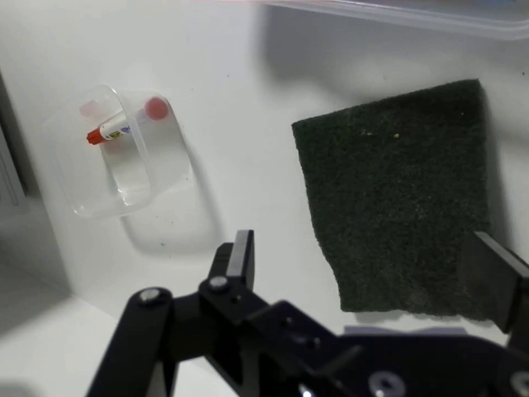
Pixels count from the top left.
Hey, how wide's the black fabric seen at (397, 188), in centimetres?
About 12.5 centimetres

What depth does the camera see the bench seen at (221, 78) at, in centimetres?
About 31.6 centimetres

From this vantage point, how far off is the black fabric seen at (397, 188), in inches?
About 9.6 inches

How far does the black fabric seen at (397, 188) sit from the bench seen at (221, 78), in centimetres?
About 16.4 centimetres

